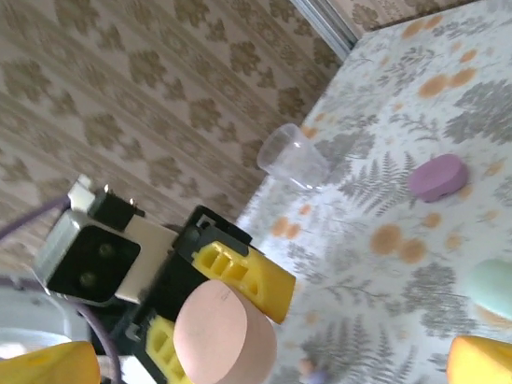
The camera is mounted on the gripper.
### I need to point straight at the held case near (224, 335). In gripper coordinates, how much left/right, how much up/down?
left by 19 millimetres, then down by 38 millimetres

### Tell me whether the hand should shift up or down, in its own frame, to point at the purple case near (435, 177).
down

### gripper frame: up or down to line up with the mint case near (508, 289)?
down

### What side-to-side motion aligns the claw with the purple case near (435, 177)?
right by 180 millimetres

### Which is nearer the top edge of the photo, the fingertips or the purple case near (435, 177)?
the purple case near (435, 177)

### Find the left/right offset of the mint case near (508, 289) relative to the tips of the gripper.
right by 184 millimetres

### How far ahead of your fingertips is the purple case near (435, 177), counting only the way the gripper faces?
298 millimetres

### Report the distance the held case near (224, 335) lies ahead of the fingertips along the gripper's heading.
49 millimetres

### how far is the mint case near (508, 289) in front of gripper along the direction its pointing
156 millimetres

